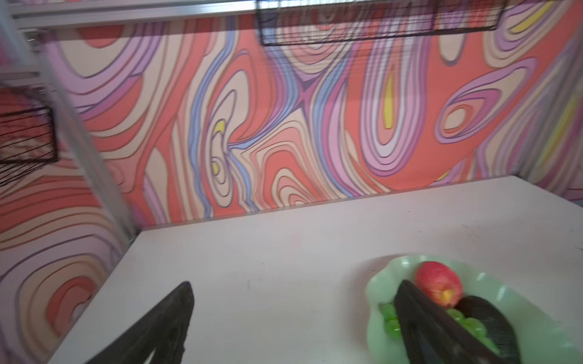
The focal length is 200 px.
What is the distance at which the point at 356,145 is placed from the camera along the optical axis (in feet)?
1.88

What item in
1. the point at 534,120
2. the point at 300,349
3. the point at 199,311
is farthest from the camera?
the point at 534,120

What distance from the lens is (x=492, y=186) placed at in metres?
0.59

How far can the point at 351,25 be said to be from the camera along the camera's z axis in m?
0.45

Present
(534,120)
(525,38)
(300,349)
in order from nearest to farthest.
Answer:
(300,349), (525,38), (534,120)

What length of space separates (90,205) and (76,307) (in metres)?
0.20

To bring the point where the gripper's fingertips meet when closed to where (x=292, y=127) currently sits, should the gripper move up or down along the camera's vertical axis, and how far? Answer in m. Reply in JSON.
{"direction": "up", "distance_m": 0.176}

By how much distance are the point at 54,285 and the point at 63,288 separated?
0.02 meters

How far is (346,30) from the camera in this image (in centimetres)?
44.8

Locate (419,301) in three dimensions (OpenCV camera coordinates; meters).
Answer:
(0.049, 0.045, 0.079)

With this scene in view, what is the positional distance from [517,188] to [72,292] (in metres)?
1.11

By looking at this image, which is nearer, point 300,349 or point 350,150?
point 300,349

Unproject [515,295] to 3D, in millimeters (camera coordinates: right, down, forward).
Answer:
(312, 154, 286)

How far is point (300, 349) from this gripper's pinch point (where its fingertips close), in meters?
0.28

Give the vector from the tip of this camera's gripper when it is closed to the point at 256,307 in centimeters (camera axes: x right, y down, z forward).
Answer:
(-6.3, 16.1, 26.4)

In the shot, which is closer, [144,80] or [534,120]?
[144,80]

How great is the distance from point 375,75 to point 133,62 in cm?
54.8

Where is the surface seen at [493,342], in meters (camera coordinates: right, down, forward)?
(0.240, 0.184, 0.245)

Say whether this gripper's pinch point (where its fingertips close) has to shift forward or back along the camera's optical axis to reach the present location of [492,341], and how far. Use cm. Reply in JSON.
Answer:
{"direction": "forward", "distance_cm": 15.0}

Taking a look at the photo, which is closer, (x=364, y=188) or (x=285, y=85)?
(x=285, y=85)

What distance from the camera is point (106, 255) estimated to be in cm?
51.1

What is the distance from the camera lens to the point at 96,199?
0.50 meters

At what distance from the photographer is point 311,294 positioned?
14.61 inches

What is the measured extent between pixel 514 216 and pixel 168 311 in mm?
707

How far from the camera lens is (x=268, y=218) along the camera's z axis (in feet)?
1.84

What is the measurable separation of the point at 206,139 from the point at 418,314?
535 millimetres

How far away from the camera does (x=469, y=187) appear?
23.42 inches
